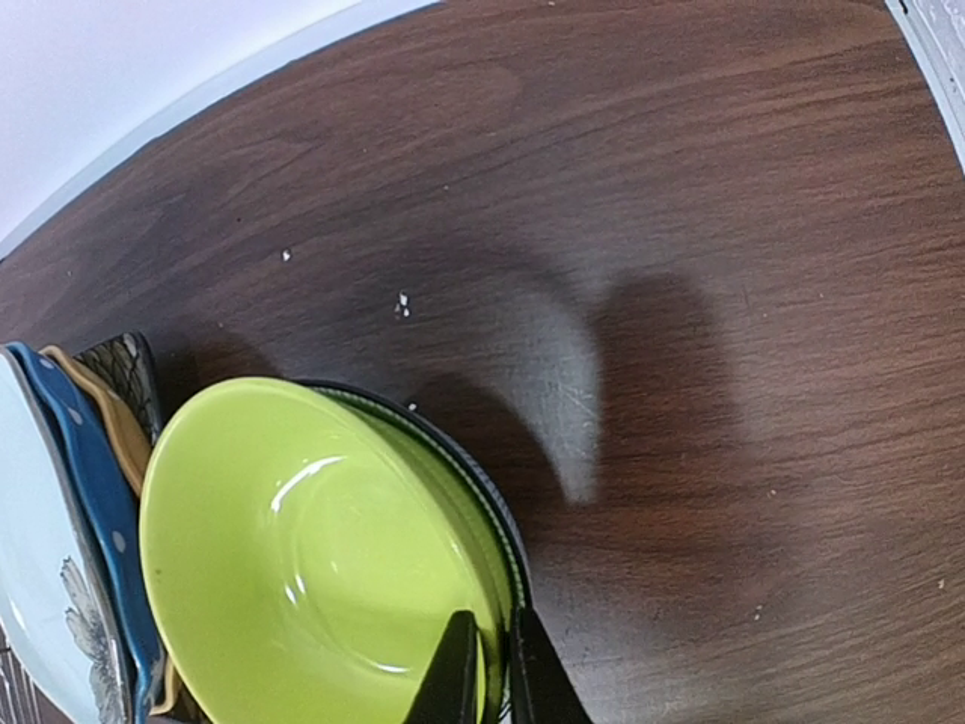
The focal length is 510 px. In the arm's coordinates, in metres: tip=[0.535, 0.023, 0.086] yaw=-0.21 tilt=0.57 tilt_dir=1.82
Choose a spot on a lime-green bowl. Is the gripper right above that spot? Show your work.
Lime-green bowl: pixel (312, 546)
Spot straight below the gripper: (497, 632)
Error right in the image ≈ -0.066 m
Error up in the image ≈ 0.004 m
Image right, in the arm's axes = (cos(yaw), sin(yaw)) = (cos(-0.21), sin(-0.21)) = (0.978, -0.208)
Image up, in the arm's axes = (-sin(yaw), cos(yaw)) = (0.208, 0.978)
Move = error right × image right + error up × image up = -0.066 × (0.978, -0.208) + 0.004 × (0.208, 0.978) = (-0.064, 0.018) m
New position = tip + move = (0.535, 0.023) + (-0.064, 0.018) = (0.471, 0.041) m
Length of the move = √((-0.064)² + 0.018²) = 0.066 m
Lined up (within 0.02 m)? 0.066 ≥ 0.02, so no
